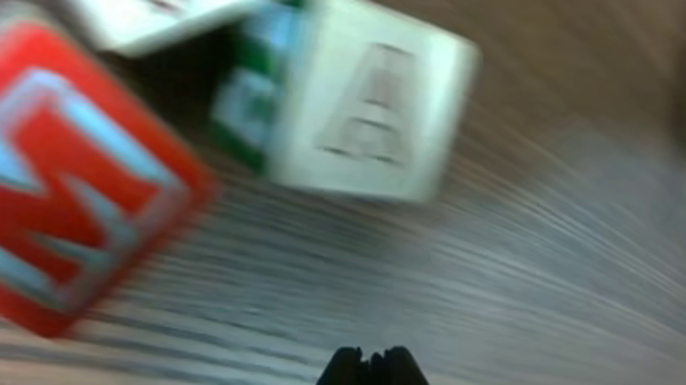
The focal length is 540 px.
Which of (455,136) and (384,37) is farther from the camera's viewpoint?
(455,136)

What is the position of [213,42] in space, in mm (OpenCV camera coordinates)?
(-23, -27, 97)

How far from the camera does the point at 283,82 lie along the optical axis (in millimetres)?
79

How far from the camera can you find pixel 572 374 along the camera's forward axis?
211mm

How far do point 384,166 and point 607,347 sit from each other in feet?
0.59

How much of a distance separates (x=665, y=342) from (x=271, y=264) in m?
0.22

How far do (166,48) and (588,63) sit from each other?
0.12 m

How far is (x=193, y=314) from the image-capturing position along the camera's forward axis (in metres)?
0.12

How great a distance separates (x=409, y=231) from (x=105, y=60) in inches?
3.16

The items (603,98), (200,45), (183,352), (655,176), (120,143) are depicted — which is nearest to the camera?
(120,143)

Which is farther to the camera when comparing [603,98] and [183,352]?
[603,98]

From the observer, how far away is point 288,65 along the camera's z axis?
78mm

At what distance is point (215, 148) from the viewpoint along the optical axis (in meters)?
0.10

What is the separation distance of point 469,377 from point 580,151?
0.08 meters

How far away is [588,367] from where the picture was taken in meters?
0.22

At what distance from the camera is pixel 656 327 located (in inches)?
9.34

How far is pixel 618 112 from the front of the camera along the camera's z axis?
166mm

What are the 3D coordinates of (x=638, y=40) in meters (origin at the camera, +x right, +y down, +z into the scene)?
(0.091, -0.047, 0.159)

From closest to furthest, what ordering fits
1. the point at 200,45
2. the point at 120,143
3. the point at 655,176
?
the point at 120,143, the point at 200,45, the point at 655,176

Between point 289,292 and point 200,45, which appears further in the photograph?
point 289,292

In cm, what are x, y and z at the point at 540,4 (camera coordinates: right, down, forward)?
(5.0, -4.8, 13.3)

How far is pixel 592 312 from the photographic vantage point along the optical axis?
202 mm

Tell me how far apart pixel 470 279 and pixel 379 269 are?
0.116 ft
